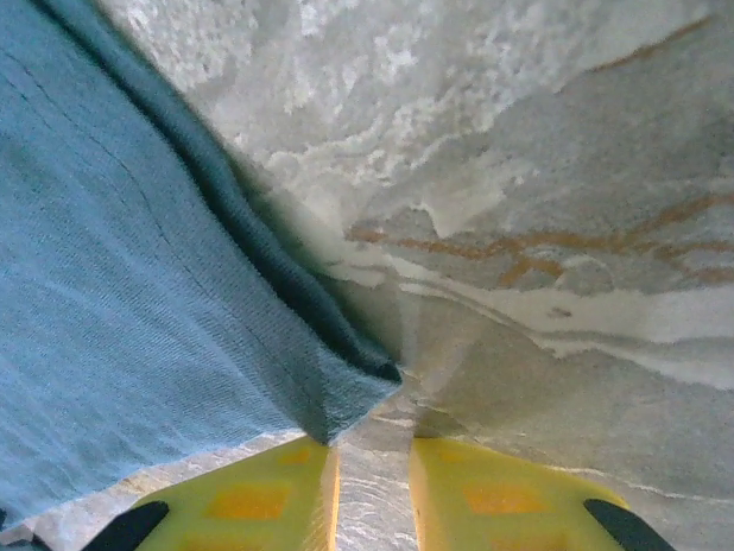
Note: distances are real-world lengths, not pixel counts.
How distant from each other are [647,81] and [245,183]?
51 millimetres

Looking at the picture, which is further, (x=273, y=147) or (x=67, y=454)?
(x=67, y=454)

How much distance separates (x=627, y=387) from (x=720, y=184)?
0.099 feet

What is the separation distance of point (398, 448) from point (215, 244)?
5.3 cm

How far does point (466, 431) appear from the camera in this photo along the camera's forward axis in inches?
3.20

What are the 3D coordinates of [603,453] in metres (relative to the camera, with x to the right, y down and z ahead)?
(0.037, 0.028, 0.071)

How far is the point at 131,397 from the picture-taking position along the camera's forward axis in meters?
0.119

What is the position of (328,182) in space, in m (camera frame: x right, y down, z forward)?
(-0.005, -0.012, 0.062)

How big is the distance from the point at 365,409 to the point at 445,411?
0.014 meters

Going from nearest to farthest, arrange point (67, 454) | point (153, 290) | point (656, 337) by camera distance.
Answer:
point (656, 337), point (153, 290), point (67, 454)

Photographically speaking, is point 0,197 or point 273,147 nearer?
point 273,147

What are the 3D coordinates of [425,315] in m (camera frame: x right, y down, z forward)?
(0.009, 0.006, 0.069)

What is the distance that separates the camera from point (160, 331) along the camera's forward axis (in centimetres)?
9.5

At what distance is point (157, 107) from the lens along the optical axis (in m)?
0.064

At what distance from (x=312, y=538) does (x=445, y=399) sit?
0.030 metres

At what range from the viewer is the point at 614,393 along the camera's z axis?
0.064m

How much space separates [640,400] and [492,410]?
0.86 inches

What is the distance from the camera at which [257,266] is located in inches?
2.88

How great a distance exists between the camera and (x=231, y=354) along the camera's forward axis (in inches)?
3.39

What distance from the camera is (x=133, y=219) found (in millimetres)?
76

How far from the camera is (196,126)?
6.4 centimetres

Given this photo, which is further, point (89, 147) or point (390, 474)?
point (390, 474)

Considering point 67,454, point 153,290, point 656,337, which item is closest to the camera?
point 656,337
